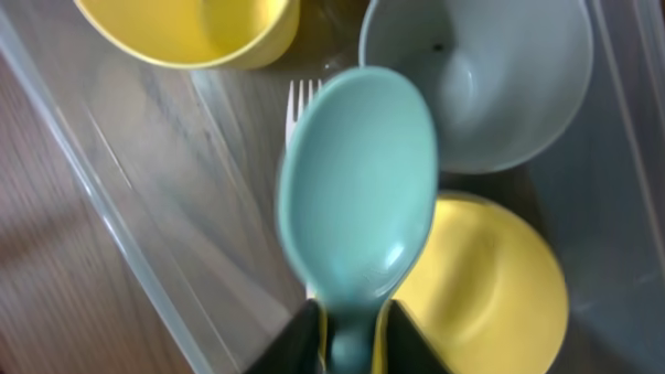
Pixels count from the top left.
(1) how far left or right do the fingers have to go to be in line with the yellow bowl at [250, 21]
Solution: 0.06 m to the left
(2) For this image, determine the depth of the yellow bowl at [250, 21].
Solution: 0.20 m
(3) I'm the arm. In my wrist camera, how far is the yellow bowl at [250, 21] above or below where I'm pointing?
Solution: 0.08 m up
